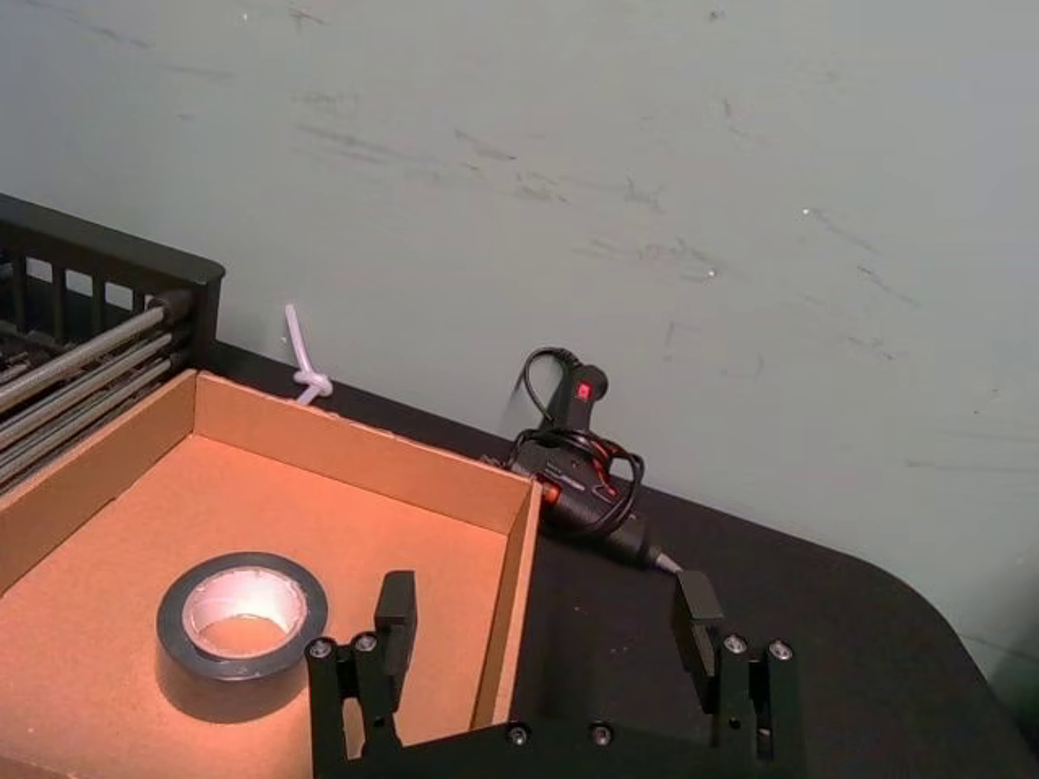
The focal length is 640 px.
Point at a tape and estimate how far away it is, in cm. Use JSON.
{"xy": [236, 624], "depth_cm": 25.9}
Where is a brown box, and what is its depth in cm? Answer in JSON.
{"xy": [215, 469], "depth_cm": 33.5}
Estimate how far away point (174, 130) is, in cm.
40.0
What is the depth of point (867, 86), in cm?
33.5
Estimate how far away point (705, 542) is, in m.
0.408
